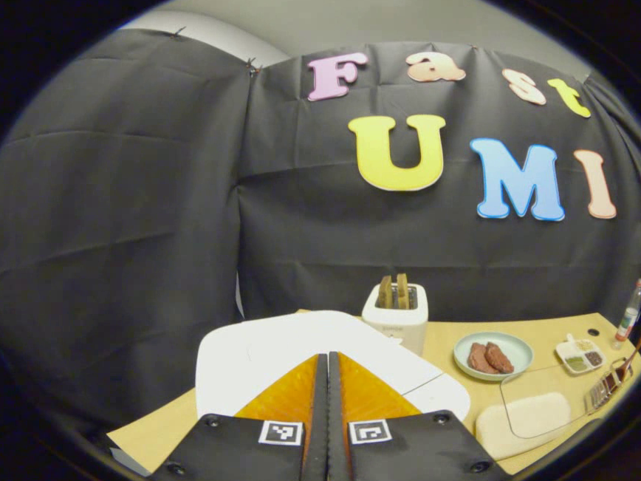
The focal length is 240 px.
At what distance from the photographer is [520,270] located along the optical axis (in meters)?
0.554

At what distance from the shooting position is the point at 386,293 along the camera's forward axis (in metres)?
0.493

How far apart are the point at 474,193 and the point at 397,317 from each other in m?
0.522

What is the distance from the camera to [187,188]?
2.622ft

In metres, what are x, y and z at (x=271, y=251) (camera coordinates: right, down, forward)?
(-0.204, 0.051, 0.961)

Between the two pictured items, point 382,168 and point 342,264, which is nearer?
point 382,168

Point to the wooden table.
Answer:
(551,330)

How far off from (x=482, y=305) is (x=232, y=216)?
1.087 metres

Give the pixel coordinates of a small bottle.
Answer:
(631,317)

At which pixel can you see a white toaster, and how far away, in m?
(396, 315), 0.418 m

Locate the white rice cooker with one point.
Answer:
(264, 349)

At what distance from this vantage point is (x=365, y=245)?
0.792 m

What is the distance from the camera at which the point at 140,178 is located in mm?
609

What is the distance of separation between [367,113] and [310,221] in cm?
52.5

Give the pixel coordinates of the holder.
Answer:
(605, 389)

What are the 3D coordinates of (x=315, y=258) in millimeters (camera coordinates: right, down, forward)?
(-18, 75, 876)

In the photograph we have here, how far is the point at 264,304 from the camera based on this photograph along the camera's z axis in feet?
3.298

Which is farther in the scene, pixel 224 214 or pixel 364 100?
pixel 224 214

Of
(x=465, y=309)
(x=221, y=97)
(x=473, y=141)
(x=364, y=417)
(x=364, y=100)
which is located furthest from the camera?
(x=221, y=97)

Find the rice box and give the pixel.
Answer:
[525, 430]

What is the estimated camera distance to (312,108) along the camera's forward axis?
0.864 m

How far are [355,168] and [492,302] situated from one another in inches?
28.05

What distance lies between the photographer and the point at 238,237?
1054 mm
